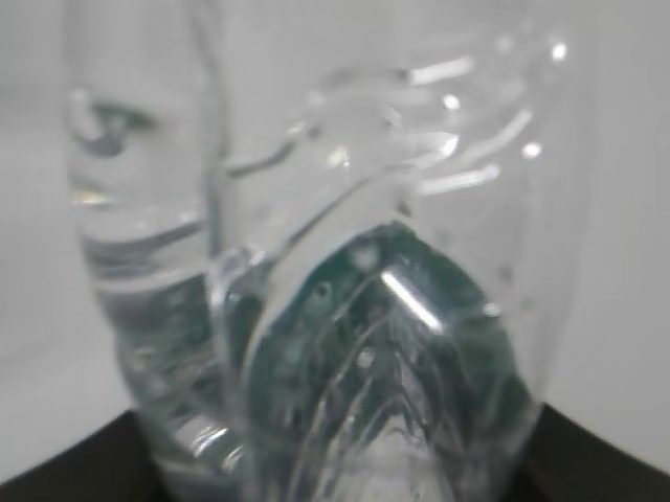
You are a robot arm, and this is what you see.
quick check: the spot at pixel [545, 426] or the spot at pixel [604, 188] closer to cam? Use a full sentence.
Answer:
Between the spot at pixel [545, 426] and the spot at pixel [604, 188], the one closer to the camera is the spot at pixel [545, 426].
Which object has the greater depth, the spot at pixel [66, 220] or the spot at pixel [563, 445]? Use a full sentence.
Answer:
Of the spot at pixel [66, 220] and the spot at pixel [563, 445], the one sitting further away is the spot at pixel [66, 220].
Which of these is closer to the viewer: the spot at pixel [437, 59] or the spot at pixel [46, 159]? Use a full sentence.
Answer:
The nearer to the camera, of the spot at pixel [437, 59] and the spot at pixel [46, 159], is the spot at pixel [46, 159].
